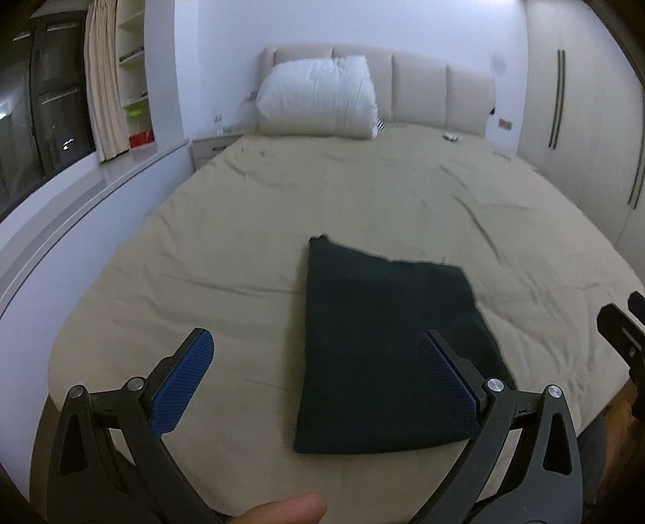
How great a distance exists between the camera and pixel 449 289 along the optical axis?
330 mm

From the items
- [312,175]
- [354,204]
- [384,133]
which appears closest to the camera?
[354,204]

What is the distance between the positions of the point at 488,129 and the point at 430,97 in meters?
0.769

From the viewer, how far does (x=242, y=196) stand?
0.633 m

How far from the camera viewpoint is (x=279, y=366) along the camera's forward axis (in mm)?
278

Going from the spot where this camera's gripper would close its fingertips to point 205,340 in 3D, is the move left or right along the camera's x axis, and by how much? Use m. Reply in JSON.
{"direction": "left", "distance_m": 0.047}

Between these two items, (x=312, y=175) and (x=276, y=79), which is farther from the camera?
(x=276, y=79)

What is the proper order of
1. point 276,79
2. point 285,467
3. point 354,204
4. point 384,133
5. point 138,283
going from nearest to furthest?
1. point 285,467
2. point 138,283
3. point 354,204
4. point 276,79
5. point 384,133

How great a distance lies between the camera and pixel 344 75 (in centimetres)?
90.2

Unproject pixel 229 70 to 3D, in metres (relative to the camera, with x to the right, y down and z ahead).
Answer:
(-0.692, -1.509, 1.481)

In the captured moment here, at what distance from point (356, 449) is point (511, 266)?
0.461m

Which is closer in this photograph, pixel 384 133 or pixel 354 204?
pixel 354 204

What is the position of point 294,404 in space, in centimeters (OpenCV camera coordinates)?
(-2.3, 15.8, 24.0)

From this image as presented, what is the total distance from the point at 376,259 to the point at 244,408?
0.981 ft

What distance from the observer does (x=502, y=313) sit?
32.2cm

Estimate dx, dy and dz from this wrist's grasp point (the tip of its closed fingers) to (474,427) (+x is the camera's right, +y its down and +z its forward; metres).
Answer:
(0.048, 0.016, -0.080)

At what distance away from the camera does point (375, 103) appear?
1.025m

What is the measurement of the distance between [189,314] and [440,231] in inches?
20.22

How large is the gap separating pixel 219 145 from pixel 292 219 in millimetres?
1403

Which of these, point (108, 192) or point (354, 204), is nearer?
point (354, 204)

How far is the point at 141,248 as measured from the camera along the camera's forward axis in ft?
1.504

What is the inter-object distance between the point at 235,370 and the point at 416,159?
3.167ft

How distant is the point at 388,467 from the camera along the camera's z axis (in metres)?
0.177

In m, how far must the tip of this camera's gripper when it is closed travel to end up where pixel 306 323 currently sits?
0.178

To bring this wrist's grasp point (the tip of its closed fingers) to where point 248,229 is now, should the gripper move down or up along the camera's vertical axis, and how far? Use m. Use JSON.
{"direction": "up", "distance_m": 0.098}

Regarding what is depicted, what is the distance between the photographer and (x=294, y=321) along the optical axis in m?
0.330

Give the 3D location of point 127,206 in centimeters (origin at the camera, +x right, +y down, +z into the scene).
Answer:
(-117.7, -33.1, 121.2)
